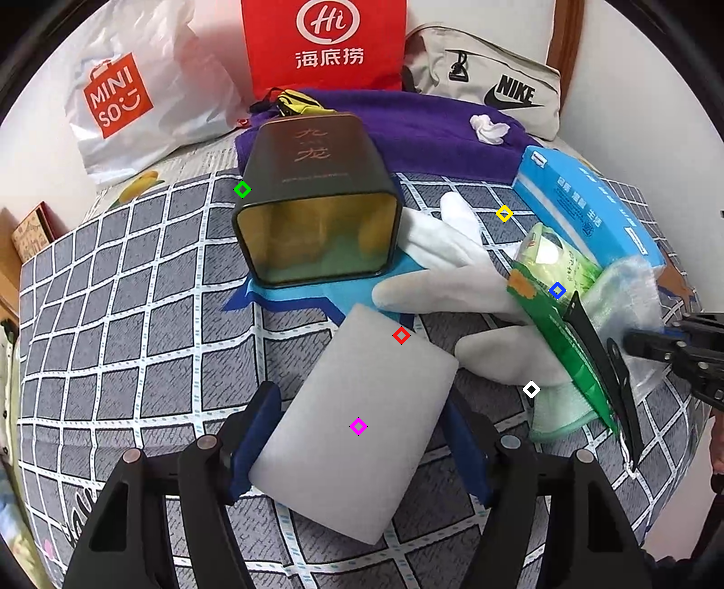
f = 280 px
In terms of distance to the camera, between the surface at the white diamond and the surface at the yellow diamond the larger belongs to the surface at the yellow diamond.
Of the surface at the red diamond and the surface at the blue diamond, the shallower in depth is the surface at the red diamond.
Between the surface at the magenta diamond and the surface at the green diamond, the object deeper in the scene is the surface at the green diamond.
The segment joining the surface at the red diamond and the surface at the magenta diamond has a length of 40 millimetres.
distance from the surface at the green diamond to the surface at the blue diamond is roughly 186 millimetres
